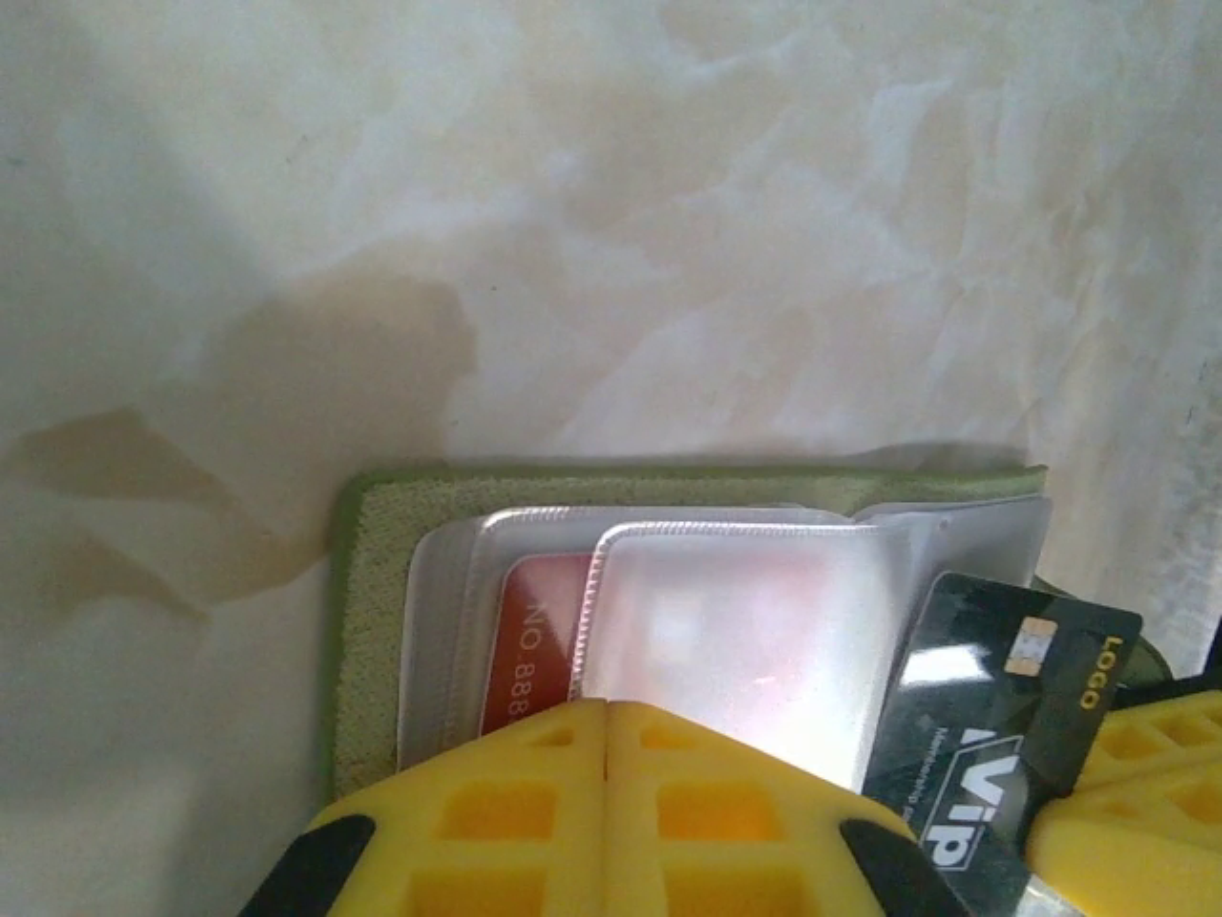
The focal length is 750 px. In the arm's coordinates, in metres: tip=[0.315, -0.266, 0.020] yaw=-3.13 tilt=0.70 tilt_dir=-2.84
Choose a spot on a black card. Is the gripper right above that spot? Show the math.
Black card: at (1003, 688)
Where the gripper would land: (568, 711)
Error right in the picture ≈ 0.084 m
Error up in the picture ≈ -0.018 m, after correcting for the viewing angle (in raw pixels, the point is above the landing spot)
Picture right, in the arm's axes = (cos(yaw), sin(yaw)) = (cos(-3.13), sin(-3.13)) = (-1.000, -0.012)
Picture up, in the arm's axes = (-sin(yaw), cos(yaw)) = (0.012, -1.000)
Move = error right × picture right + error up × picture up = 0.084 × (-1.000, -0.012) + (-0.018) × (0.012, -1.000) = (-0.084, 0.017) m
Target = tip + move = (0.315, -0.266) + (-0.084, 0.017) = (0.231, -0.249) m
Length of the move = √((-0.084)² + 0.017²) = 0.086 m
Lined up (within 0.02 m)? 0.086 ≥ 0.02, so no
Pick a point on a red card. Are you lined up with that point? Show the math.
Red card: at (541, 593)
Where the gripper would land: (568, 711)
Error right in the picture ≈ -0.008 m
Error up in the picture ≈ 0.022 m
Picture right, in the arm's axes = (cos(yaw), sin(yaw)) = (cos(-3.13), sin(-3.13)) = (-1.000, -0.012)
Picture up, in the arm's axes = (-sin(yaw), cos(yaw)) = (0.012, -1.000)
Move = error right × picture right + error up × picture up = -0.008 × (-1.000, -0.012) + 0.022 × (0.012, -1.000) = (0.008, -0.022) m
Target = tip + move = (0.315, -0.266) + (0.008, -0.022) = (0.323, -0.288) m
Length of the move = √(0.008² + (-0.022)²) = 0.023 m
Lined up (within 0.02 m)? 0.023 ≥ 0.02, so no
